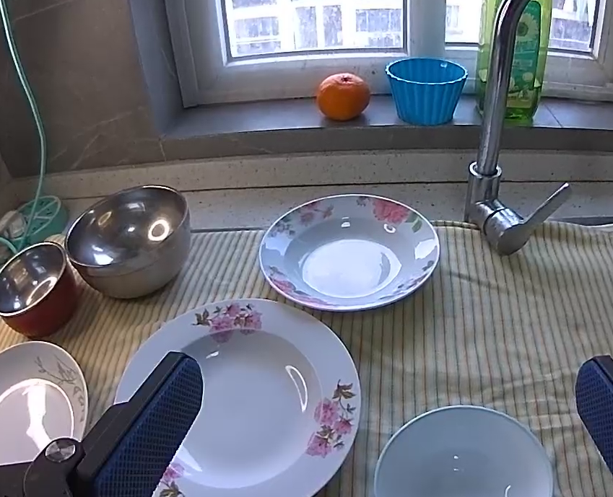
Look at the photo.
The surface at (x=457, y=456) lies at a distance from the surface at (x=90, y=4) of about 669 millimeters.
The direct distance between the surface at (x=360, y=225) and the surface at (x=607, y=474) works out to 358 millimeters.
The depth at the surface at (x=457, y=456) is 268 millimeters.
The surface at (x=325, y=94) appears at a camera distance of 591 millimeters.
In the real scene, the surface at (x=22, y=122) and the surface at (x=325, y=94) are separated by 527 millimeters, point to point.
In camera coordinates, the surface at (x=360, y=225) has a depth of 498 millimeters.
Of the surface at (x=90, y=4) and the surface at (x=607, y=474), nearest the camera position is the surface at (x=607, y=474).
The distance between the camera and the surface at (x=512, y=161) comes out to 586 millimeters.
